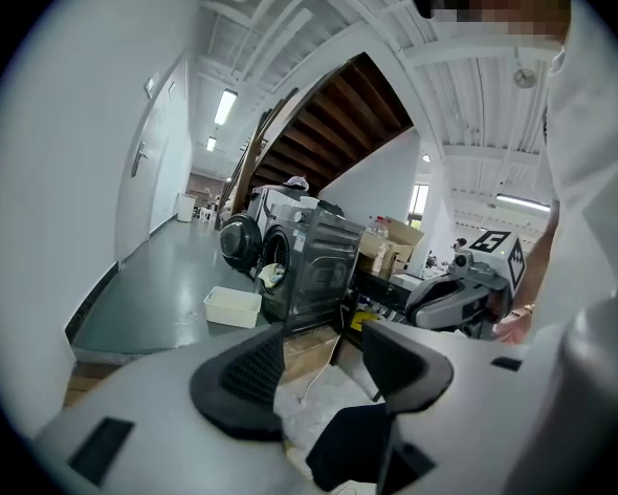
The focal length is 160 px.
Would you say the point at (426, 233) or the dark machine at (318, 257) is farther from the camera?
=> Given the point at (426, 233) and the dark machine at (318, 257), the farther one from the lens is the point at (426, 233).
